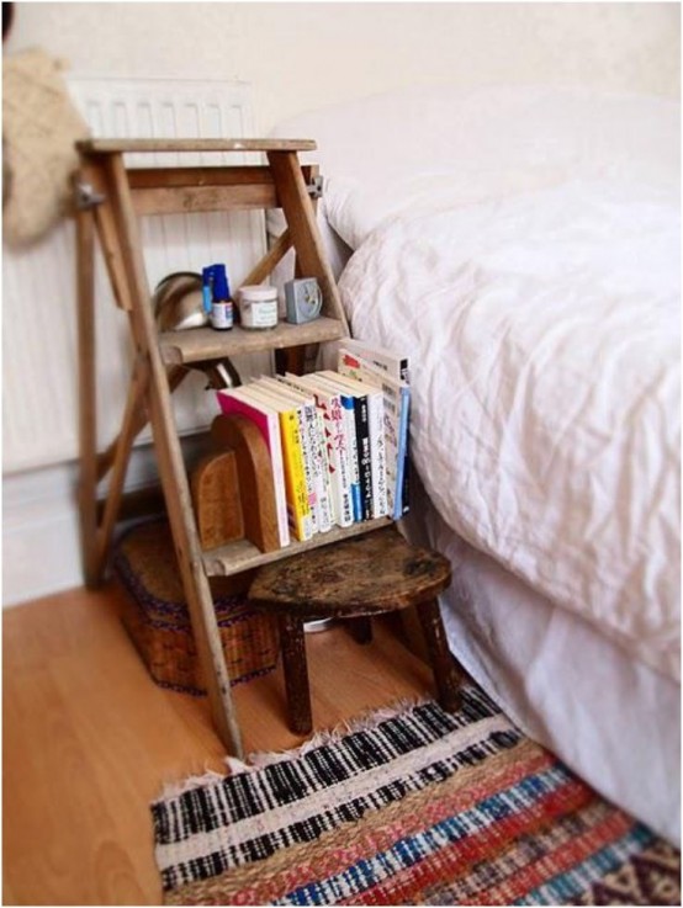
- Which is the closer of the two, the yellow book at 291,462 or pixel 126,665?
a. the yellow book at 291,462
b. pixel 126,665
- a
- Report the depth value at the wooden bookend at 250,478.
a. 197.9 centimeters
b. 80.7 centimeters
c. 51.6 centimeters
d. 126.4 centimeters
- d
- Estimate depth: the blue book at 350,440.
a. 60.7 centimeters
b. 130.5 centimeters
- b
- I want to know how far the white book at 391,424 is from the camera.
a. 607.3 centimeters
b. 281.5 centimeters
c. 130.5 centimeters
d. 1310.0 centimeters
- c
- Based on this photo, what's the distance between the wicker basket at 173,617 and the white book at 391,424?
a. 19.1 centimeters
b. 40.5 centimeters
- b
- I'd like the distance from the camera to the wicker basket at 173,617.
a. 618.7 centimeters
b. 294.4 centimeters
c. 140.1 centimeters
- c
